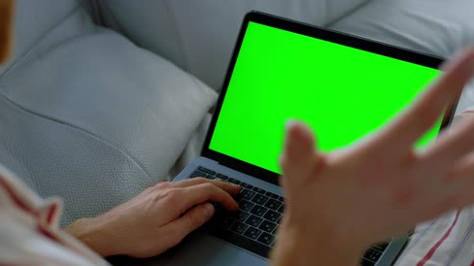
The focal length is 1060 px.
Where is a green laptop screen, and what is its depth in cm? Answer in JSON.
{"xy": [310, 94], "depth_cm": 131.2}
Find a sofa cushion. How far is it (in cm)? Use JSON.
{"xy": [86, 116], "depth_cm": 141.8}
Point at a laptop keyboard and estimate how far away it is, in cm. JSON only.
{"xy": [263, 223], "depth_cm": 128.6}
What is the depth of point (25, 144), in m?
1.381
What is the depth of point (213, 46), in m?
1.651
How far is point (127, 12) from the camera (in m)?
1.642
